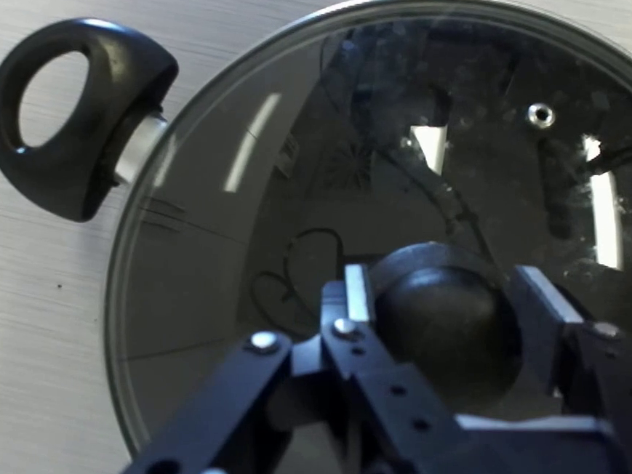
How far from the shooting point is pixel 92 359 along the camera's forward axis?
1.079ft

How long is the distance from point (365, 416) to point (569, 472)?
1.36 inches

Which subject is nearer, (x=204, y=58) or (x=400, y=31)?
(x=400, y=31)

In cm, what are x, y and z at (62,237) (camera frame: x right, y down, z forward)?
(-15.4, 0.0, 33.4)

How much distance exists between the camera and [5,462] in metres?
0.329

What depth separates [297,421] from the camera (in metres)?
0.117

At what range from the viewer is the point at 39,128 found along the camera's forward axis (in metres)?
0.337

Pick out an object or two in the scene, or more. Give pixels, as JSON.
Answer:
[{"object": "lid", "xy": [434, 197]}]

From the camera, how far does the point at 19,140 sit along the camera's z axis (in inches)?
9.53

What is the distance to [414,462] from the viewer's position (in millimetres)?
79

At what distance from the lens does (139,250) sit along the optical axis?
21.9 cm

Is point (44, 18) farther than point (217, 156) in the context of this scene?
Yes

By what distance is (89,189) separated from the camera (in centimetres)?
24.0

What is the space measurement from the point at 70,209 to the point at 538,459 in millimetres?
222

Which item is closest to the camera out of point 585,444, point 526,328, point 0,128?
point 585,444

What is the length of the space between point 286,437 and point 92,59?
0.183 m

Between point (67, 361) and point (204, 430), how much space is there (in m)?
0.275

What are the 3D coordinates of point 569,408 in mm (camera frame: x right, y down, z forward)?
(62, 42, 127)
